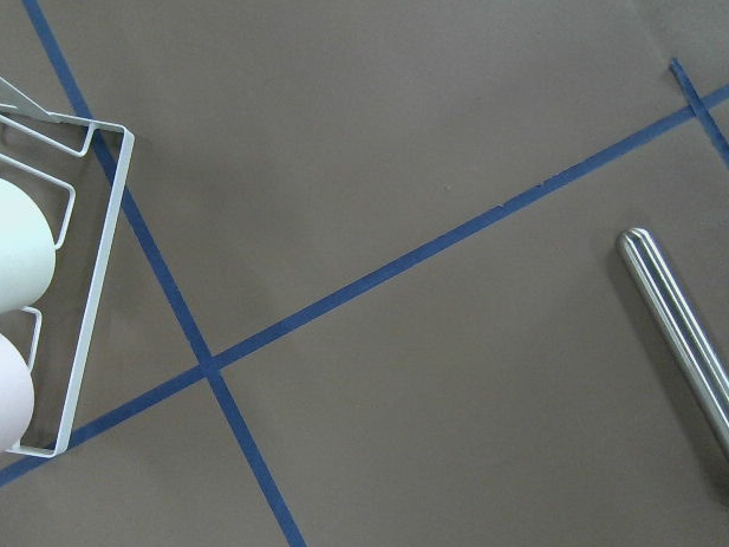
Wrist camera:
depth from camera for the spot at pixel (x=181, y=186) 394 millimetres
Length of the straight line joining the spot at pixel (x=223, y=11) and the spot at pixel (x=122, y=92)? 96 millimetres
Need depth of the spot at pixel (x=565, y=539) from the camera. 367 millimetres
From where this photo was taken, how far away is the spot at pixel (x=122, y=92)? 402 millimetres
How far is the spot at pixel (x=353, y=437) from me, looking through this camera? 375 millimetres
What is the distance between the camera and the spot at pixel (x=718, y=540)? 367 millimetres
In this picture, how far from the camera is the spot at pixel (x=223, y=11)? 409 millimetres
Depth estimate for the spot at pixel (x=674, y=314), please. 372 millimetres
